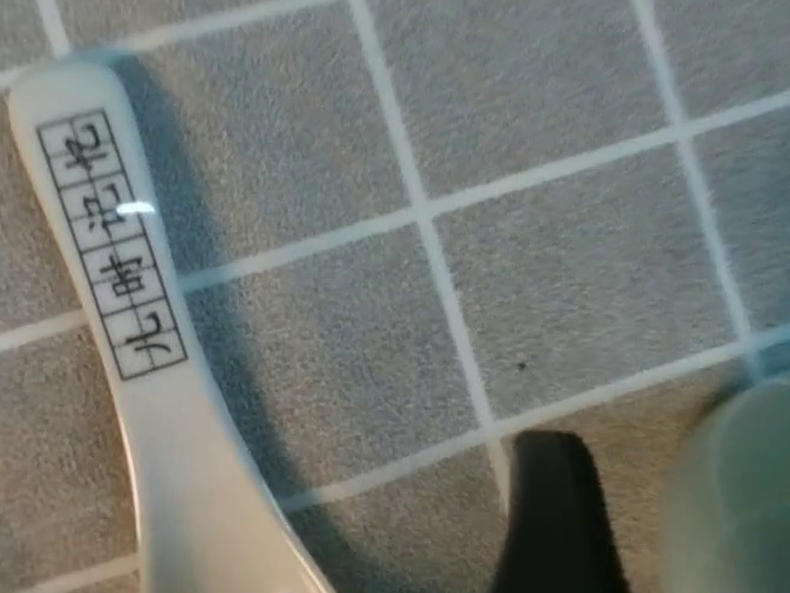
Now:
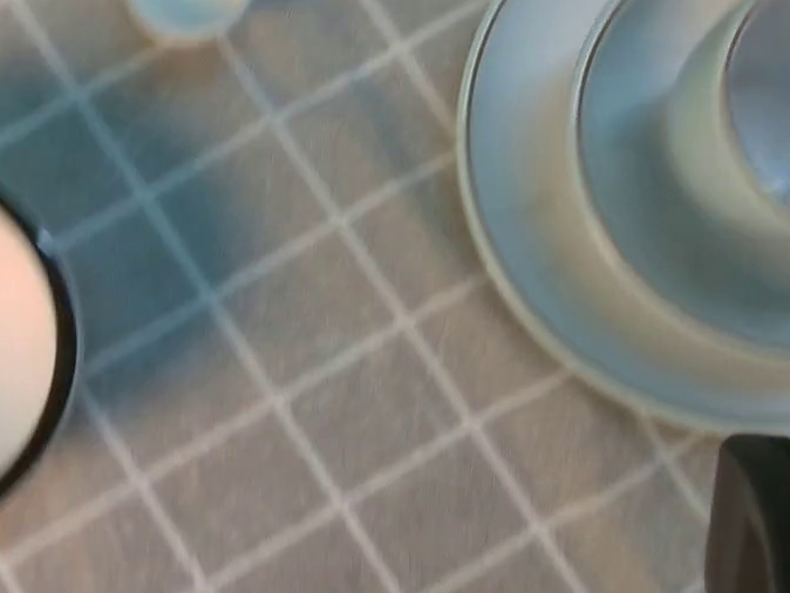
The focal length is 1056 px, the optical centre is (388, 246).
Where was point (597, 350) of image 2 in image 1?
out of view
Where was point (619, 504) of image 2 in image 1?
out of view
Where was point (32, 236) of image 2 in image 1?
out of view
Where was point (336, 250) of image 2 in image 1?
out of view
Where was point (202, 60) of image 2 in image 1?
out of view
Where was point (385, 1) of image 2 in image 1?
out of view
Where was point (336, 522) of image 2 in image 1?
out of view
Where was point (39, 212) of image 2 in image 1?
out of view
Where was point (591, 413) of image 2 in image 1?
out of view
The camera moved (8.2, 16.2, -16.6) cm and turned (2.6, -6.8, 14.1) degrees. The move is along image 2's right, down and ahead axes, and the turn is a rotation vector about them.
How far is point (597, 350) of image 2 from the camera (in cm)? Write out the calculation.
In image 1: out of view, so can't triangulate
Estimated depth: about 31.7 cm
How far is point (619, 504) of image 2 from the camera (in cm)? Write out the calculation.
In image 1: out of view, so can't triangulate
Estimated depth: about 32.9 cm
